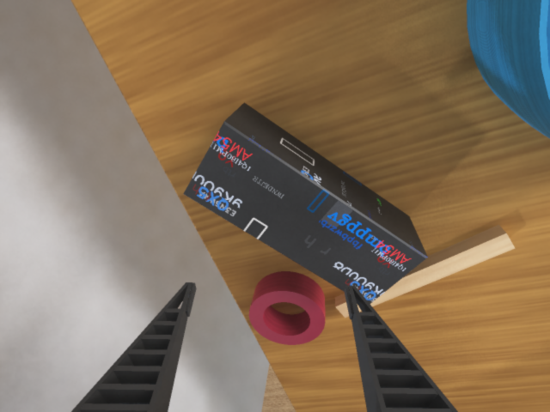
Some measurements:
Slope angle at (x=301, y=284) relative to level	90°
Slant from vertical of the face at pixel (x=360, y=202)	0°
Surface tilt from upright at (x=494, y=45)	4°
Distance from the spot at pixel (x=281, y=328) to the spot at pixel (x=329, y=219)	0.115 m
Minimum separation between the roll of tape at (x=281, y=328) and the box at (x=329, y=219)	0.033 m
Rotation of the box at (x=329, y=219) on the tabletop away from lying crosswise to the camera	33°
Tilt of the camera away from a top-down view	30°
